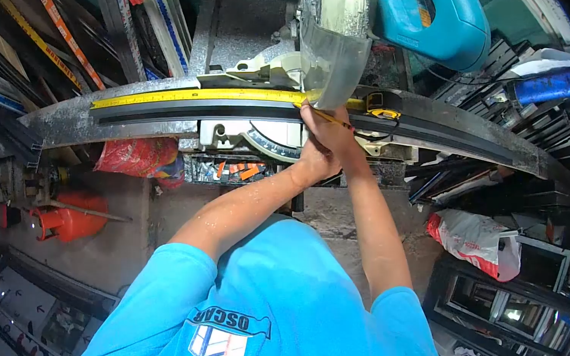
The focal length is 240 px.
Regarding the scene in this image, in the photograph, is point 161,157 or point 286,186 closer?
point 286,186

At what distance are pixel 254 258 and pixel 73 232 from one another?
1.274 metres

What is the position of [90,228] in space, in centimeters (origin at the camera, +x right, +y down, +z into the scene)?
(-111.6, 27.5, 98.8)

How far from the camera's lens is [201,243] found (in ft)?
0.890

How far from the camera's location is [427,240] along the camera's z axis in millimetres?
1438

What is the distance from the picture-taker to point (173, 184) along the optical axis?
133.4cm

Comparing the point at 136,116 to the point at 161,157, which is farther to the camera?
the point at 161,157

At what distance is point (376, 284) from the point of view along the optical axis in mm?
359

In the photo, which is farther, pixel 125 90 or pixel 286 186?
pixel 125 90

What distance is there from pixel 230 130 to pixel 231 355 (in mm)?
449

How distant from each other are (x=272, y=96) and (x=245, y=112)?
71 millimetres

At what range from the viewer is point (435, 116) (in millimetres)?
569

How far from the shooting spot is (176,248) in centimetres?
24.8

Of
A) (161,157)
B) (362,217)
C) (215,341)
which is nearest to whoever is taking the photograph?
(215,341)

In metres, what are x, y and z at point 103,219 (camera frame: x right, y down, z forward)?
(-1.083, 0.235, 1.082)

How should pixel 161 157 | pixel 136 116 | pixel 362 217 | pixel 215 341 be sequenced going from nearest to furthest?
1. pixel 215 341
2. pixel 362 217
3. pixel 136 116
4. pixel 161 157

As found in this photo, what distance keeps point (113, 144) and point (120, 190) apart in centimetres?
62.0

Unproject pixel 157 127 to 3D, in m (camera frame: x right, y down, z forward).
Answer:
(-0.303, -0.127, 0.494)

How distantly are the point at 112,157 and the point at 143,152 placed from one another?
0.139 meters

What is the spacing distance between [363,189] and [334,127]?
0.380 ft

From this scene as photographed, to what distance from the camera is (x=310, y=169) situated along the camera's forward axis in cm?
44.3

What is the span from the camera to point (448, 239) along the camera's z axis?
1240 millimetres

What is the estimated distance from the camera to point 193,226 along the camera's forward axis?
284 millimetres
